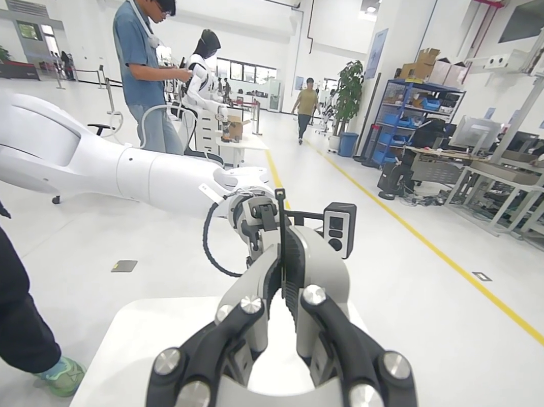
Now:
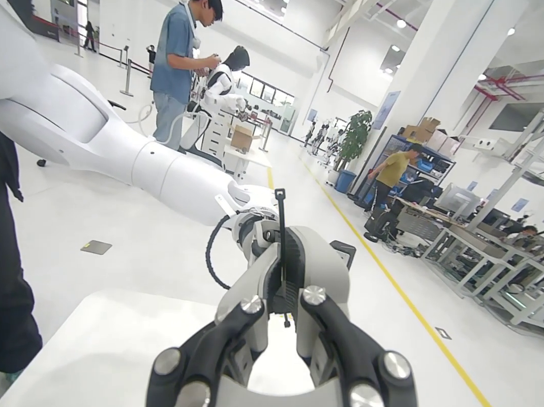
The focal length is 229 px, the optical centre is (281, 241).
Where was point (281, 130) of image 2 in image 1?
[271, 108]
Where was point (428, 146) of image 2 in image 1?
[431, 81]
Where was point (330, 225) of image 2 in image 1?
[341, 193]
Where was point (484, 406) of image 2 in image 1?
[539, 341]
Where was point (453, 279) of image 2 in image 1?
[484, 219]
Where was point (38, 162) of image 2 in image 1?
[53, 200]
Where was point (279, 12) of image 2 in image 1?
out of view
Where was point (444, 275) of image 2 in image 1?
[473, 216]
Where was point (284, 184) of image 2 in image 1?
[286, 166]
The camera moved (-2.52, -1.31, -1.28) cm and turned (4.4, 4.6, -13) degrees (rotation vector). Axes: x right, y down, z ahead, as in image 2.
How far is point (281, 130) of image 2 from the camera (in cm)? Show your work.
In image 1: (271, 108)
Lens distortion: small
Corrected for the turn = (271, 108) rotated by (-4.4, -4.6, 13) degrees = (281, 129)
Disparity in y = 129 - 130 = -1 px, too small to triangulate
Depth ≈ 673.7 cm
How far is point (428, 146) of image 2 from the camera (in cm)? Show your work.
In image 1: (431, 81)
Lens distortion: small
Corrected for the turn = (431, 81) rotated by (-4.4, -4.6, 13) degrees = (427, 145)
Disparity in x = 427 - 428 = -1 px, too small to triangulate
Depth ≈ 429.2 cm
